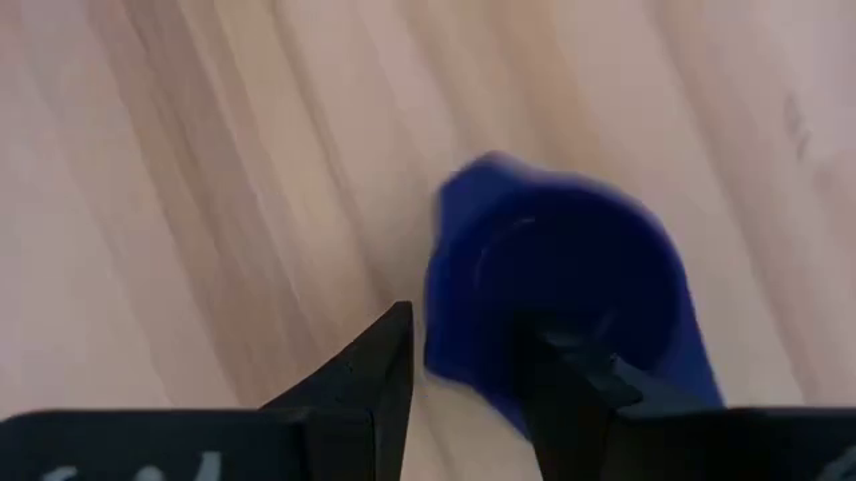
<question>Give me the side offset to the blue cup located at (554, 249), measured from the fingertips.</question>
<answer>Measured sideways from the fingers, the position of the blue cup located at (554, 249) is 2.0 centimeters right.</answer>
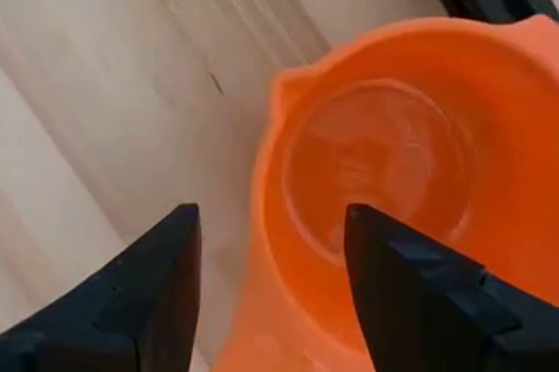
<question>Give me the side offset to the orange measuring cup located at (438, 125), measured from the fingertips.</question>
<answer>Measured sideways from the fingers, the position of the orange measuring cup located at (438, 125) is 5.7 centimeters right.</answer>
